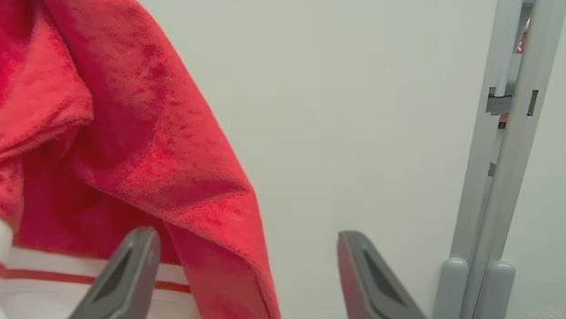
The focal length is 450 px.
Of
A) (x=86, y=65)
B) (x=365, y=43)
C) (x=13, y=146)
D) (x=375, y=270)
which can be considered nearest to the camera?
(x=375, y=270)

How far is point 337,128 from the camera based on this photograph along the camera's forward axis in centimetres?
65.4

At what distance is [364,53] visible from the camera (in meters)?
0.622

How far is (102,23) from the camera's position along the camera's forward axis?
0.138 metres

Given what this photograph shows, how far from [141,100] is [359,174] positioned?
553 mm

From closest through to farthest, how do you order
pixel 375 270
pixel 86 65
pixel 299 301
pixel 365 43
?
pixel 375 270 < pixel 86 65 < pixel 365 43 < pixel 299 301

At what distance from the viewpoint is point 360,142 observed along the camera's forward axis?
2.156ft

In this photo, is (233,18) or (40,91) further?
(233,18)

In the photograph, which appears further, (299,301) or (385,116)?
(299,301)

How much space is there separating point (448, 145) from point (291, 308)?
35.7 cm

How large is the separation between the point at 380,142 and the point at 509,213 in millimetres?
209

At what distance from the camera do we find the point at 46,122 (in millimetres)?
126

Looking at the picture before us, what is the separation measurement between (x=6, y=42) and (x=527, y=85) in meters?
0.624

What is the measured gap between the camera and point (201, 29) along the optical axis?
62.9cm

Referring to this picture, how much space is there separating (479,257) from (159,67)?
66.3 cm

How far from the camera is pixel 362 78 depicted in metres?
0.631

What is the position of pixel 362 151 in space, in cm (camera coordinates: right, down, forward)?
(11.3, -1.0, 66.0)

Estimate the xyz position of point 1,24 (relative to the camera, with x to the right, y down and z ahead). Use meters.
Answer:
(-0.092, -0.044, 0.141)

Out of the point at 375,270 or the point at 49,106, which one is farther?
the point at 49,106

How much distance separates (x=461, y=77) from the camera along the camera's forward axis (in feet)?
2.038

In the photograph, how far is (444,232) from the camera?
0.684 meters

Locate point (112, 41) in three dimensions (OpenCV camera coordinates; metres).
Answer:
(-0.053, -0.037, 0.139)

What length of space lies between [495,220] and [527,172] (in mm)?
78
